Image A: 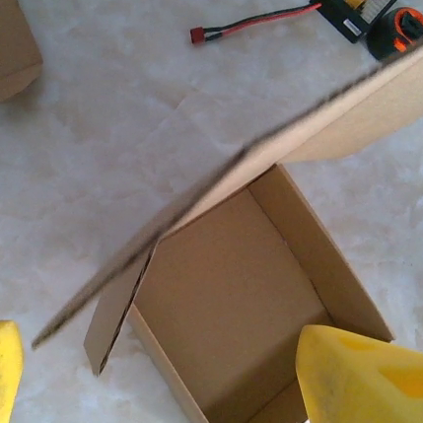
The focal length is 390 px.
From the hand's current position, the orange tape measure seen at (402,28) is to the right.
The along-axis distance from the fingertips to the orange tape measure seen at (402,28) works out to 346 millimeters.
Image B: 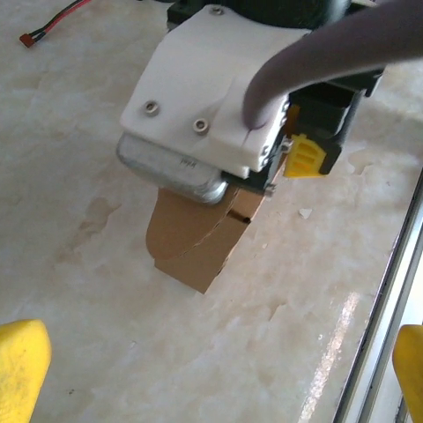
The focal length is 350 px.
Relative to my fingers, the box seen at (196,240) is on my left.
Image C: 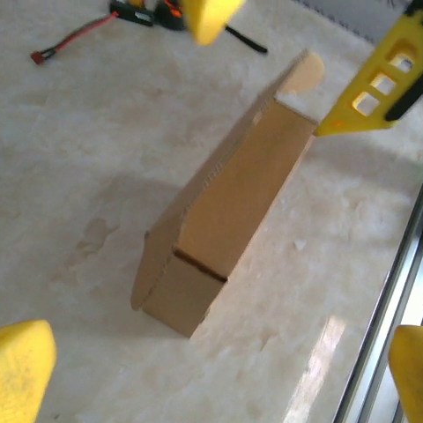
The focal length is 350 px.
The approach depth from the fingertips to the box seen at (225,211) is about 113 millimeters.
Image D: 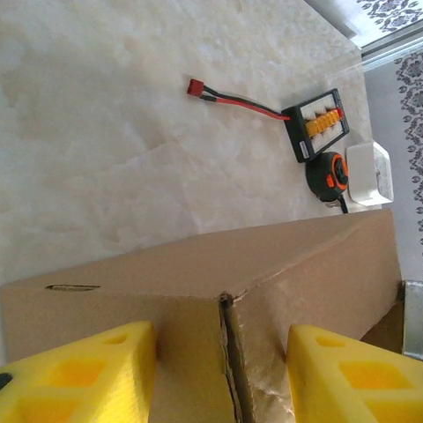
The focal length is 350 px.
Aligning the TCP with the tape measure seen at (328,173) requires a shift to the right.
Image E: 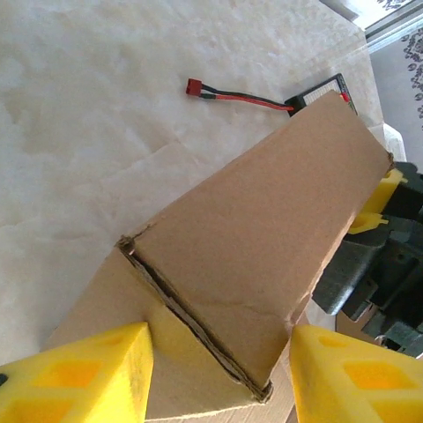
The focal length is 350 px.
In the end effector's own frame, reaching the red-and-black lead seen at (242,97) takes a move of 21 millimeters right, 25 millimeters up and 289 millimeters forward.
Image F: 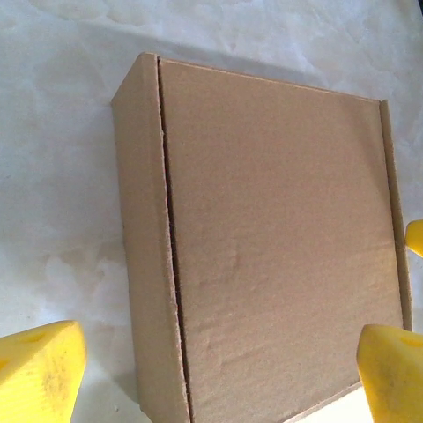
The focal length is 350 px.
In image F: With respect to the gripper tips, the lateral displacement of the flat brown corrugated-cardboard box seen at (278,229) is 25 millimeters right.
